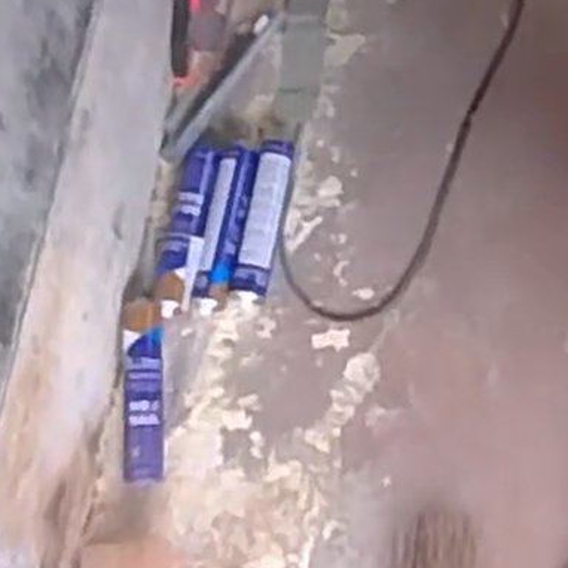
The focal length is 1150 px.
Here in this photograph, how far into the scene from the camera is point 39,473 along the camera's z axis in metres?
1.254

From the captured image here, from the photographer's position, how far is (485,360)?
4.721 feet

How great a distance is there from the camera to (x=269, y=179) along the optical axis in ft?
5.000

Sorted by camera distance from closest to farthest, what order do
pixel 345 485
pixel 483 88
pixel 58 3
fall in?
pixel 58 3
pixel 345 485
pixel 483 88

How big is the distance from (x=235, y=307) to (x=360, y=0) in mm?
488

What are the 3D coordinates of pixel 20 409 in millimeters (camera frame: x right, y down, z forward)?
(-259, 122, 1199)

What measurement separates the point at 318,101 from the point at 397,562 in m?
0.617

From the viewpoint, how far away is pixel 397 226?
4.958ft

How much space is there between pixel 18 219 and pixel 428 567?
0.599 metres

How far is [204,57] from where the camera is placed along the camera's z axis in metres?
1.601

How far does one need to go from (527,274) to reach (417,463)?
0.914 feet

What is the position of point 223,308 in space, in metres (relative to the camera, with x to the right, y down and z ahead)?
(-0.074, 0.029, 1.472)

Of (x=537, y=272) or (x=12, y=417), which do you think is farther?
(x=537, y=272)

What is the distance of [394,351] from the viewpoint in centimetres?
145.8

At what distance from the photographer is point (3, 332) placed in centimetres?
112.2

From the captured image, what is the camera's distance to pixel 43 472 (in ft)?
4.142

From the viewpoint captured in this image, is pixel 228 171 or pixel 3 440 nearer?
pixel 3 440

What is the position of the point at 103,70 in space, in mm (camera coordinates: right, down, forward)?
(-211, -251, 1365)

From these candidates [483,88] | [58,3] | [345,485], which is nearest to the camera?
[58,3]

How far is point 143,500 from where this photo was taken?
140.0 cm

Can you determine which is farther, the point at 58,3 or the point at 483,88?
the point at 483,88

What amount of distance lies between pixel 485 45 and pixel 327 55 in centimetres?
22.4

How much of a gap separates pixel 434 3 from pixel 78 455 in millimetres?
782
